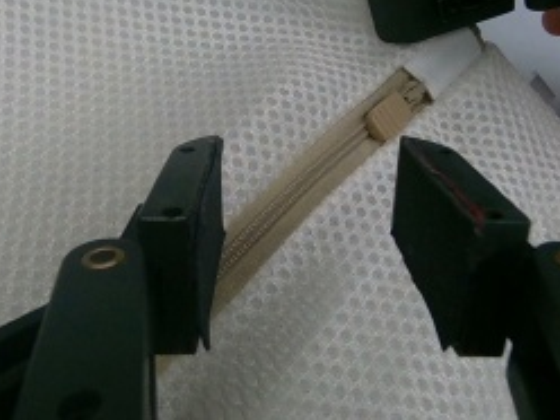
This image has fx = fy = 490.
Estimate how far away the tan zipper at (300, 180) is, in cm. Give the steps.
Actual span ≈ 1.3 cm
Edge pixels: (289, 170), (320, 200)
Apparent span = sqrt((320 - 289)^2 + (200 - 170)^2) = 43 px
Distance from the camera = focal length * actual span / apparent span = 490 * 1.3 / 43 = 14.8 cm
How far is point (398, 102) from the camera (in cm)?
16.7
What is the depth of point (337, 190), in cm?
15.0
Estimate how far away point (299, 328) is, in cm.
13.7
